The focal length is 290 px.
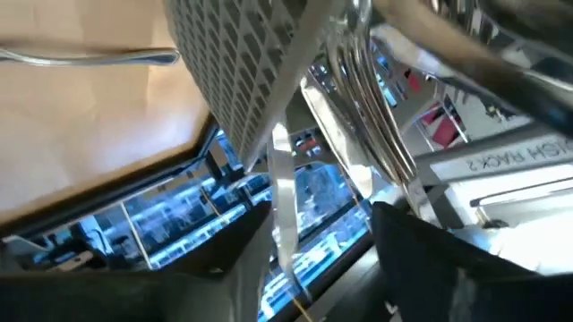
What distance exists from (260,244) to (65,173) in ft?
1.261

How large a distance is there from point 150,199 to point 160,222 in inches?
10.53

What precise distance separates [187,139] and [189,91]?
16.2 cm

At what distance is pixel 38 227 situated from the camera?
1.355 ft

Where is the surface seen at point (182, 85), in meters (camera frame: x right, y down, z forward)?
(-0.118, -0.087, 0.319)

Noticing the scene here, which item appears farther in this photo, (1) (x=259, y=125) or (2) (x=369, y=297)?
(2) (x=369, y=297)

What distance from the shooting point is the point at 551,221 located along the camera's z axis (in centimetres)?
339.5

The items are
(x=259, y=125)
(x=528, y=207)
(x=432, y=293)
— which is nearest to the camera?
(x=432, y=293)

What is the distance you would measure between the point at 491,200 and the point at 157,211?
166.92 inches

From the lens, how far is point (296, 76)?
0.089m

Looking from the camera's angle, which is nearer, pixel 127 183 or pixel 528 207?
pixel 127 183

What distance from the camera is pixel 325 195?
3.941m

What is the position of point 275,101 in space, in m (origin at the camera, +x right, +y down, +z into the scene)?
(-0.005, -0.023, 0.109)

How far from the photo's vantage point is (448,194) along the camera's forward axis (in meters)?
4.429

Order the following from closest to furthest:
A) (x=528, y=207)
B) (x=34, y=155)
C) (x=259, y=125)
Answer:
1. (x=259, y=125)
2. (x=34, y=155)
3. (x=528, y=207)

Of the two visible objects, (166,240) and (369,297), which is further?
(369,297)

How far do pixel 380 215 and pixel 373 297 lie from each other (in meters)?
4.020

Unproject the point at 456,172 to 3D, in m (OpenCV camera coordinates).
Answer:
(0.096, 0.005, 0.166)

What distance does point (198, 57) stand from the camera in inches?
7.20

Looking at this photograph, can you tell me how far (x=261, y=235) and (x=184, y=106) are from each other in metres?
0.327

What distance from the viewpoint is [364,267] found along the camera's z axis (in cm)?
368.9

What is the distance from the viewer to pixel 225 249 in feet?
0.225

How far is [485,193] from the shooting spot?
4.103 meters
